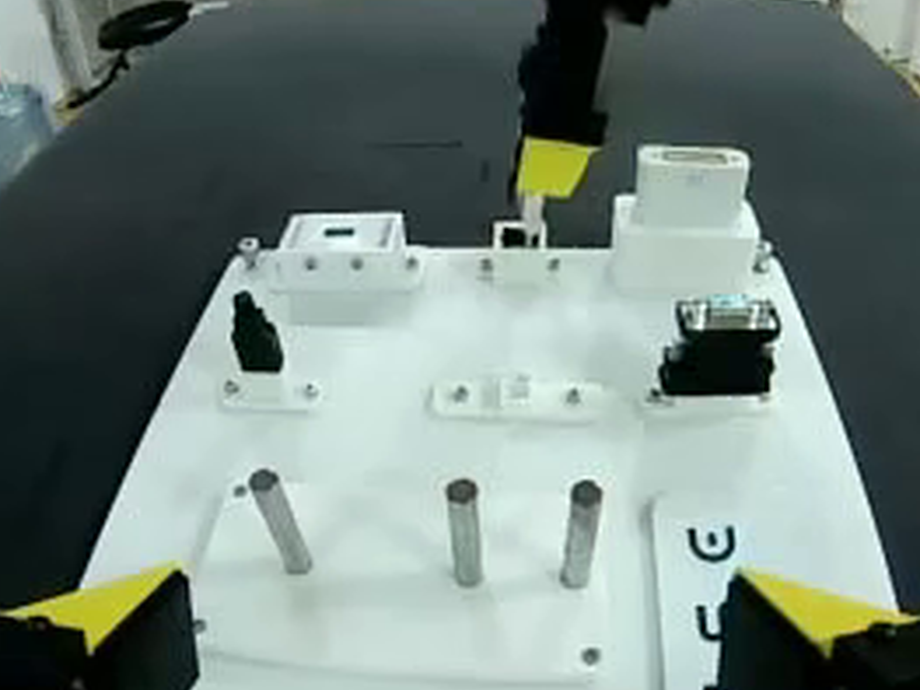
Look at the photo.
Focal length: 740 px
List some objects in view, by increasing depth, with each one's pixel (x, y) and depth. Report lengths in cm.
- metal peg: [585, 495], 17.2 cm
- metal peg: [460, 495], 17.6 cm
- metal peg: [267, 492], 18.1 cm

